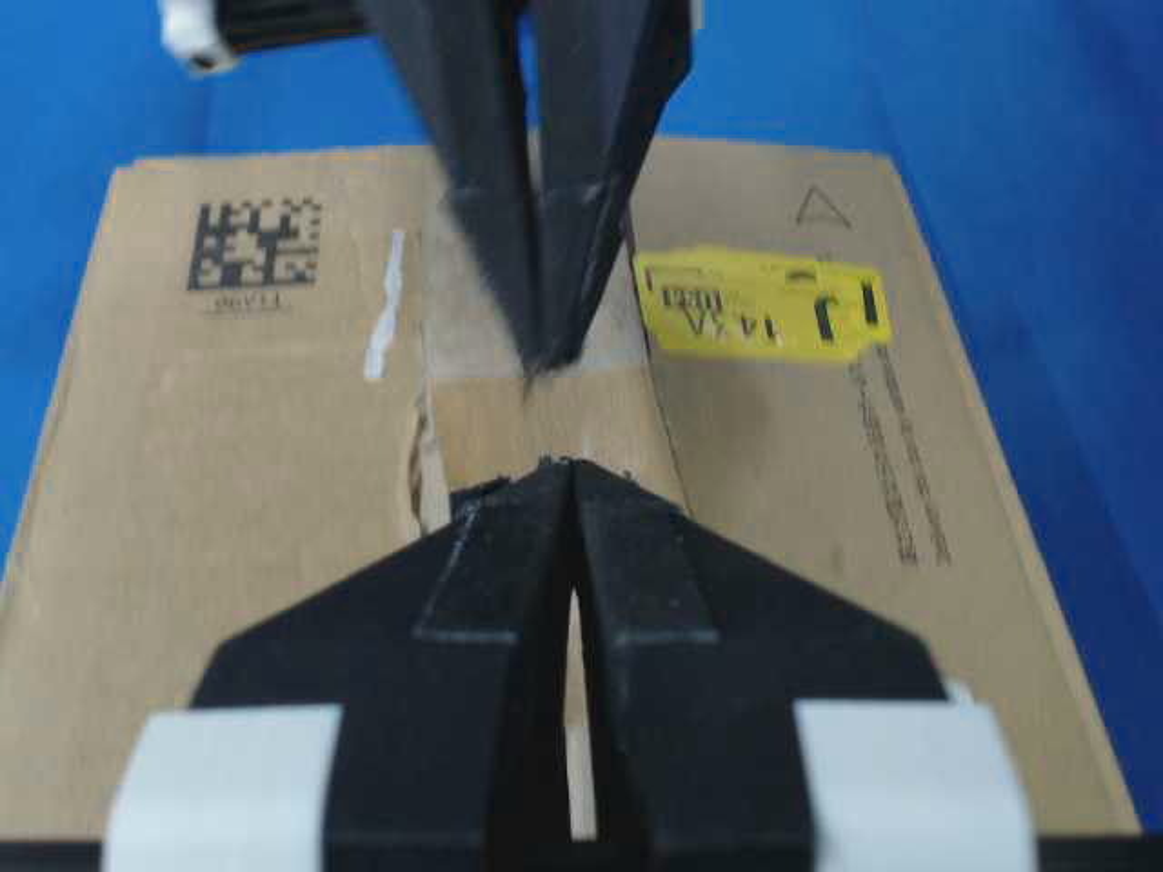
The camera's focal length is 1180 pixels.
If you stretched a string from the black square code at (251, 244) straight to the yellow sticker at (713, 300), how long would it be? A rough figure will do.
It's about 11 centimetres.
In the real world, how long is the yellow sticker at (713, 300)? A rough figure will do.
It comes to about 6 centimetres.
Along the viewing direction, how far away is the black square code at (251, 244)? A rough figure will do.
29 centimetres from the camera.
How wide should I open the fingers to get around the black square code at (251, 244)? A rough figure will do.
Around 3 centimetres across.
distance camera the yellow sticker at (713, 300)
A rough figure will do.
Depth: 28 centimetres.
